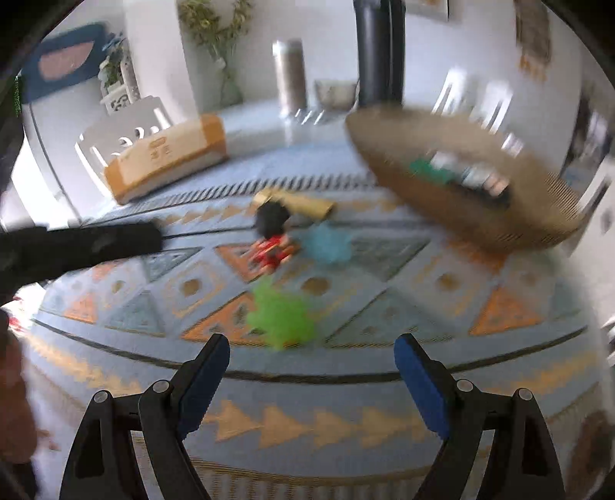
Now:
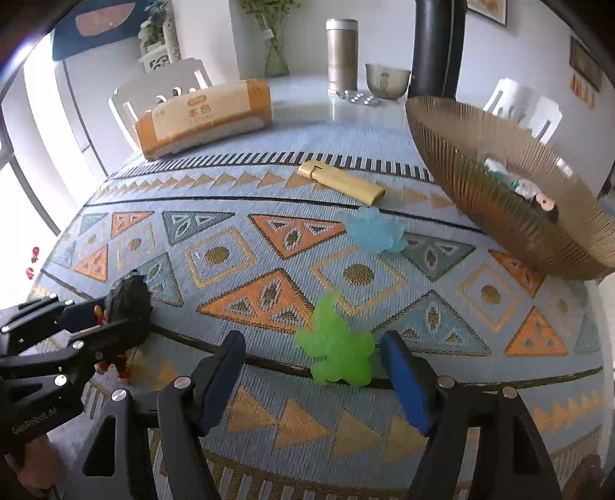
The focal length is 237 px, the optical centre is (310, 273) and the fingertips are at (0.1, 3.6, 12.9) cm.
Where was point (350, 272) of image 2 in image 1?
[308, 285]
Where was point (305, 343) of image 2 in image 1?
[275, 353]
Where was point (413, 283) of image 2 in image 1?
[367, 285]
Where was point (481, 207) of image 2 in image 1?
[428, 205]
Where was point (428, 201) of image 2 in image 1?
[377, 207]
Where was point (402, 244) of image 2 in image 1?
[351, 252]
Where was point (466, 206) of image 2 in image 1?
[415, 205]
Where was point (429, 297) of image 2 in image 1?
[385, 295]
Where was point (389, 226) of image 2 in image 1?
[337, 237]
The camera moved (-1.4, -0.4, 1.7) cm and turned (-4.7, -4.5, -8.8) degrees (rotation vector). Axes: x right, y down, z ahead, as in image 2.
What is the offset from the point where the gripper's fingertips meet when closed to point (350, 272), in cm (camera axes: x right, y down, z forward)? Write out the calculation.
Same point in image 1: (308, 285)
Lens distortion: small
Without the rotation = (308, 285) rotated by (4.7, 4.5, 8.8) degrees = (326, 267)
Shift in x = 326 − 350 = -24 px
Pixels from centre = 326 − 310 = 16 px
Depth = (focal length × move right − pixels from centre × move ahead) ÷ shift = (237 × (-1.4) − 16 × 1.7) ÷ (-24) = (-331.8 − 27.2) ÷ (-24) = -359 ÷ (-24) = 15.0 cm
Right of the camera = (x − centre x) × depth ÷ focal length = (350 − 310) × 15.0 ÷ 237 = 2.5 cm
Down from the camera = (y − centre y) × depth ÷ focal length = (272 − 273) × 15.0 ÷ 237 = -0.1 cm
Offset = (right, down, depth) − fingertips = (2.5, -0.1, 15.0) − (0.1, 3.6, 12.9) = (2.4, -3.7, 2.1) cm
Between the fingers? no
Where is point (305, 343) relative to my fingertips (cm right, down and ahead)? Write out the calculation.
Same point in image 1: (275, 353)
Lens distortion: too large to triangulate
Estimated depth ≈ 11.5 cm
Right of the camera = (x − centre x) × depth ÷ focal length = (305 − 310) × 11.5 ÷ 237 = -0.2 cm
Down from the camera = (y − centre y) × depth ÷ focal length = (343 − 273) × 11.5 ÷ 237 = 3.4 cm
Offset = (right, down, depth) − fingertips = (-0.2, 3.4, 11.5) − (0.1, 3.6, 12.9) = (-0.3, -0.2, -1.4) cm
Between the fingers? yes
